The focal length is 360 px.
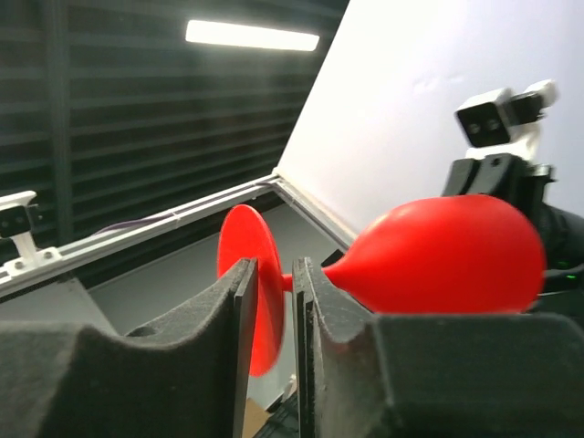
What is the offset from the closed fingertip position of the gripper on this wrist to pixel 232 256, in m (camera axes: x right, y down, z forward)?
(-0.021, 0.000, 0.024)

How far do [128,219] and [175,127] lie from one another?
700mm

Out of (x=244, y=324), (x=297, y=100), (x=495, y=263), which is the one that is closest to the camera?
(x=244, y=324)

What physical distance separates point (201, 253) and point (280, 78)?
155.2 cm

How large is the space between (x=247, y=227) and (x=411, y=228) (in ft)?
0.285

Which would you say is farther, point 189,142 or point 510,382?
point 189,142

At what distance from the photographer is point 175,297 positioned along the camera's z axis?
2666 mm

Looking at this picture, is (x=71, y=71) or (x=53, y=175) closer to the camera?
(x=71, y=71)

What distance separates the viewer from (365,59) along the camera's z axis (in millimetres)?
750

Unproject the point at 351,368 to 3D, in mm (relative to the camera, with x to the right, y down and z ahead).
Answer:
(8, 19, 48)

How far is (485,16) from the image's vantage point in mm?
592

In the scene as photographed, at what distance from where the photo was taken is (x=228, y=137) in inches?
103.66

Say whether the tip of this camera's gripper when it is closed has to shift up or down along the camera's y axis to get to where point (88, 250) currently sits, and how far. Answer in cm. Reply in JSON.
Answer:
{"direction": "down", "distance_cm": 3.0}

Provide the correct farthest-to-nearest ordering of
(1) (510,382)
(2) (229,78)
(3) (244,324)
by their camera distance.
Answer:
(2) (229,78) > (3) (244,324) > (1) (510,382)

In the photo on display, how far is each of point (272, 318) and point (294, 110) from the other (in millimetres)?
3104

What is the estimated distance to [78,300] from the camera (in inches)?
90.23

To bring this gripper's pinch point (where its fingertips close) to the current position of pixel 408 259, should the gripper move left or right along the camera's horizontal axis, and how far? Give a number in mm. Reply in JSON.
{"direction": "right", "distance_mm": 65}

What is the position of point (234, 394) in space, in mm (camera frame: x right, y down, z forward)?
(-17, 52, 107)

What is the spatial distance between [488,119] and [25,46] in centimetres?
168.2

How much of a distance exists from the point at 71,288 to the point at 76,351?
2.741 m

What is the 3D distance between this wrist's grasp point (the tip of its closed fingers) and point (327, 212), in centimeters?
76.7

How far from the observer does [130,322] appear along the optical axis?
240.0 cm

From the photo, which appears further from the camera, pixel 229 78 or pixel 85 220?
pixel 229 78

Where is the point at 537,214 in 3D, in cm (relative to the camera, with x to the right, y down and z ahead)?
(18.4, -0.6, 26.8)

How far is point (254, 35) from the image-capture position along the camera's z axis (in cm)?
214.2

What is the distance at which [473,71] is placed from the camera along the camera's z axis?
0.625 meters

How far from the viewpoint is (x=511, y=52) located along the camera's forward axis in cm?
58.3
